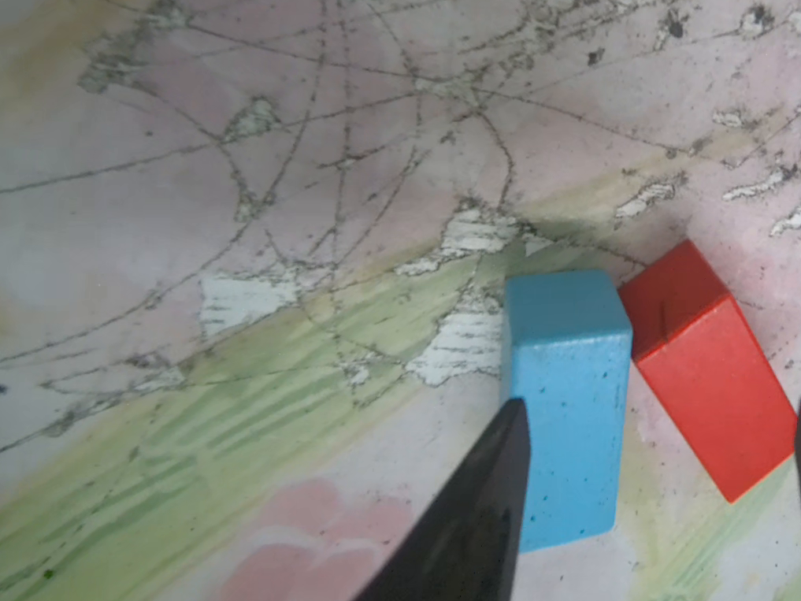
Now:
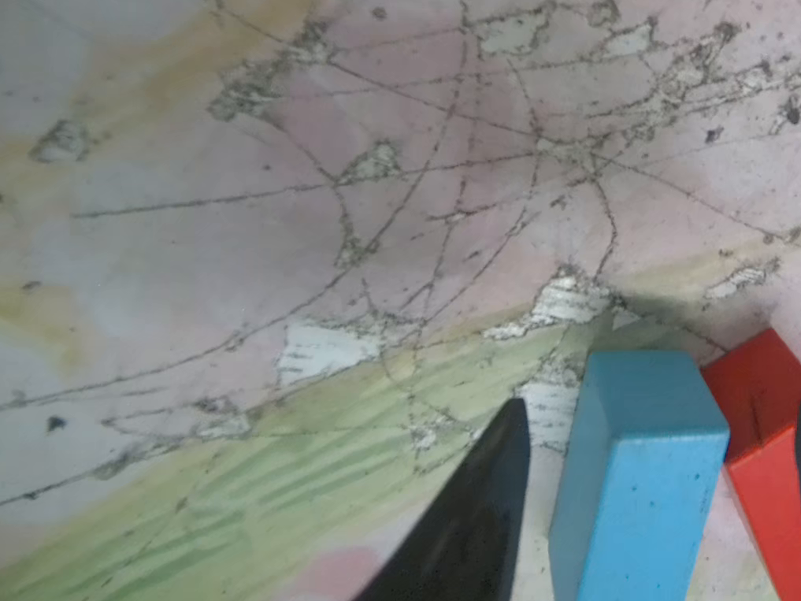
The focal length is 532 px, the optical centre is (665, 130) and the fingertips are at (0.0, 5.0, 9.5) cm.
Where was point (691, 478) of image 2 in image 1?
[599, 377]
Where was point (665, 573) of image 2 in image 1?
[591, 467]
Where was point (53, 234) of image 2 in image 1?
out of view
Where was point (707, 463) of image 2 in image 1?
[613, 362]
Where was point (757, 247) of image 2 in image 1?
[661, 163]
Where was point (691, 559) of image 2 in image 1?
[618, 455]
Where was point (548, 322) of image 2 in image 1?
[459, 254]
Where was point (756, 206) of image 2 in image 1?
[652, 123]
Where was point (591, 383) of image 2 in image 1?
[508, 307]
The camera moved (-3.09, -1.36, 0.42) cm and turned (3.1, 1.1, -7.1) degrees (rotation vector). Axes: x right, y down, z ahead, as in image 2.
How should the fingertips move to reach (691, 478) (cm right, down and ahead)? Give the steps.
In image 1: (599, 377)
Lens distortion: small
With the camera's turn undone = (599, 377) rotated by (-3.1, -1.1, 7.1) degrees = (554, 403)
Parallax in x = 554 − 691 = -137 px
Pixels from centre = 554 − 665 = -111 px
Depth = (focal length × move right − pixels from centre × move ahead) / parallax = (532 × (-3.09) − (-111) × 0.42) / (-137) = (-1643.88 − (-46.62)) / (-137) = -1597.26 / (-137) = 11.7 cm
Right of the camera ≈ 0.6 cm
Down from the camera ≈ 7.2 cm
Offset = (right, down, depth) − fingertips = (0.6, 7.2, 11.7) − (0.0, 5.0, 9.5) = (0.6, 2.2, 2.2) cm
If I closed now, would that point be between the fingertips? no
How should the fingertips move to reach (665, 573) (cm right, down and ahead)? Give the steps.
In image 1: (591, 467)
Lens distortion: small
With the camera's turn undone = (591, 467) rotated by (-3.1, -1.1, 7.1) degrees = (533, 497)
Parallax in x = 533 − 665 = -132 px
Pixels from centre = 533 − 665 = -132 px
Depth = (focal length × move right − pixels from centre × move ahead) / parallax = (532 × (-3.09) − (-132) × 0.42) / (-132) = (-1643.88 − (-55.44)) / (-132) = -1588.44 / (-132) = 12.0 cm
Right of the camera ≈ 0.0 cm
Down from the camera ≈ 9.4 cm
Offset = (right, down, depth) − fingertips = (0.0, 9.4, 12.0) − (0.0, 5.0, 9.5) = (0.0, 4.4, 2.5) cm
If I closed now, would that point be between the fingertips? no
